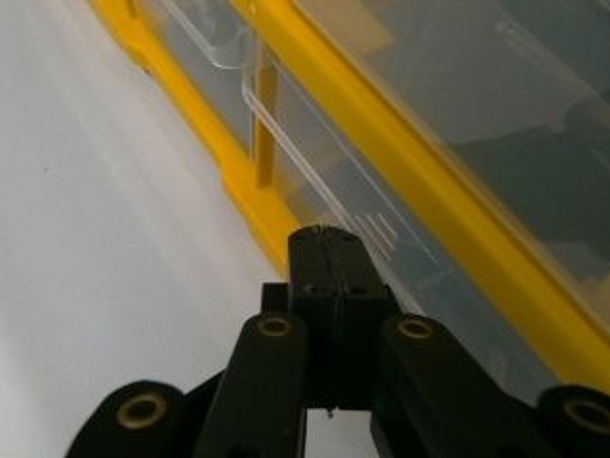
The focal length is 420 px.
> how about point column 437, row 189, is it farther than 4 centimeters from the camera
yes
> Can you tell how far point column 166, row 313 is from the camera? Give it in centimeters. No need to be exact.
I'd say 18 centimeters.
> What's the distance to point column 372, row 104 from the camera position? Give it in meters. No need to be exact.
Roughly 0.08 meters.
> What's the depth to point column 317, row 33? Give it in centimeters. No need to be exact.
The depth is 9 centimeters.
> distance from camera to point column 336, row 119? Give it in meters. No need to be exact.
I'd estimate 0.09 meters.
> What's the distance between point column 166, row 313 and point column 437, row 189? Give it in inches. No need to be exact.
I get 6 inches.
